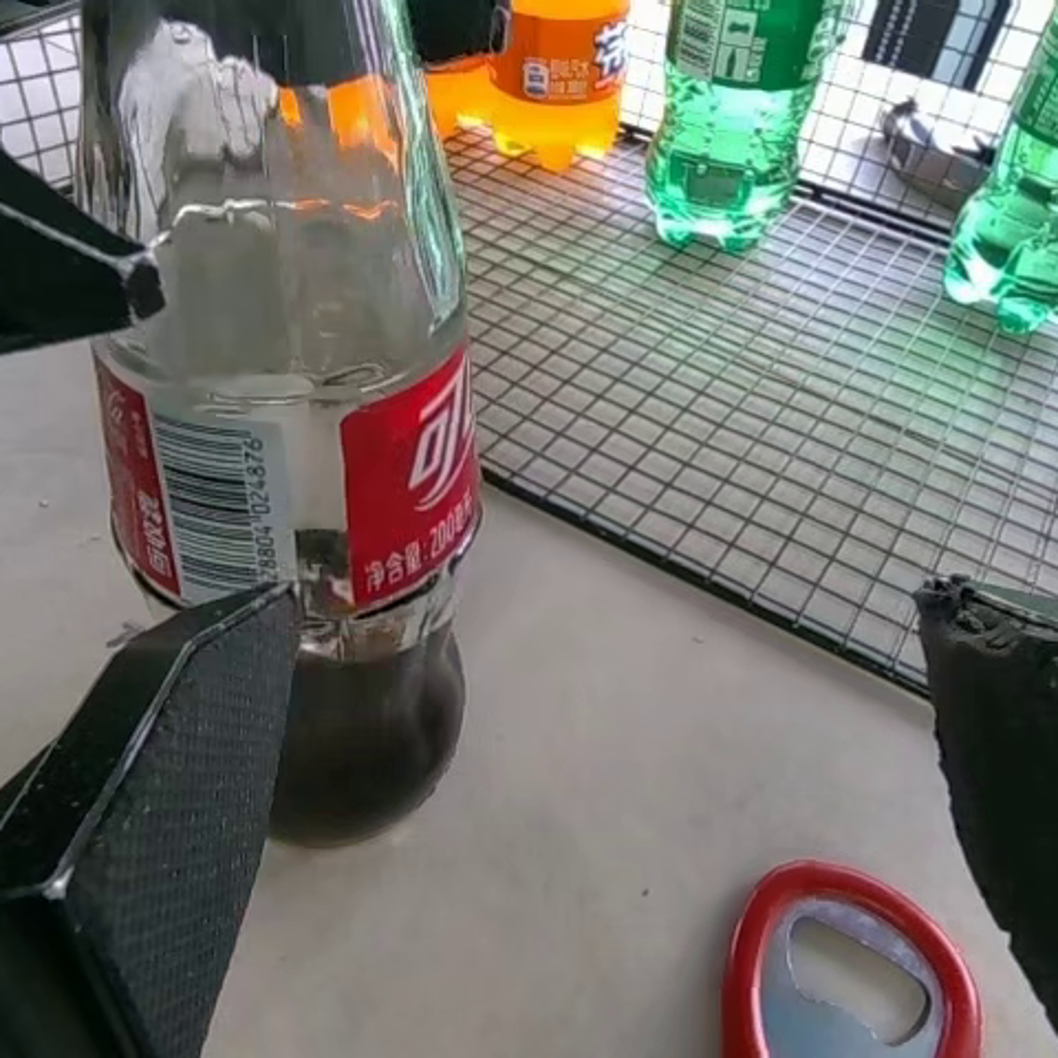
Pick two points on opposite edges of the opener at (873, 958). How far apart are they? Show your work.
Actual size: about 4.4 cm
Edges: (728, 958), (959, 958)
Size in pixels = 959 - 728 = 231 px
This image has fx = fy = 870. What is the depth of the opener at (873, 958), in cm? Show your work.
Depth = focal length * actual size / size in pixels = 870 * 4.4 / 231 = 16.6 cm
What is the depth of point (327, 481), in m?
0.118
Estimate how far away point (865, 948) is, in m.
0.164
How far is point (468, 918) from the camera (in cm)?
16.3
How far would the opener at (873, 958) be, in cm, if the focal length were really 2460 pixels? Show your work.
Depth = focal length * actual size / size in pixels = 2460 * 4.4 / 231 = 46.9 cm
